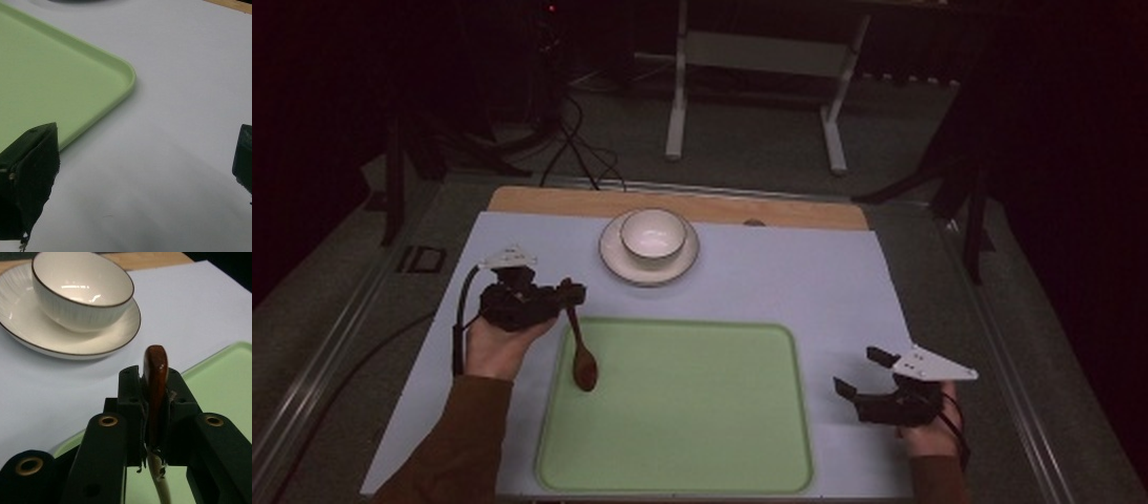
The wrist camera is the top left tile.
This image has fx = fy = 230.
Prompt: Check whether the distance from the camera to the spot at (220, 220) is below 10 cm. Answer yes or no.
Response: no

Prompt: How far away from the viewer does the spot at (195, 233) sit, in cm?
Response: Around 13.5 cm.

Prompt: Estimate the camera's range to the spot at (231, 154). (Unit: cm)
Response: Its depth is about 17.2 cm.

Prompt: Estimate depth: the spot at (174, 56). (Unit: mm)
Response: 258 mm from the camera.

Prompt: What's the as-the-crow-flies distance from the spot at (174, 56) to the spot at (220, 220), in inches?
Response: The distance is about 7.1 in.

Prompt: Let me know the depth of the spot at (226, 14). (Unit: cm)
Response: It's 33.1 cm away.

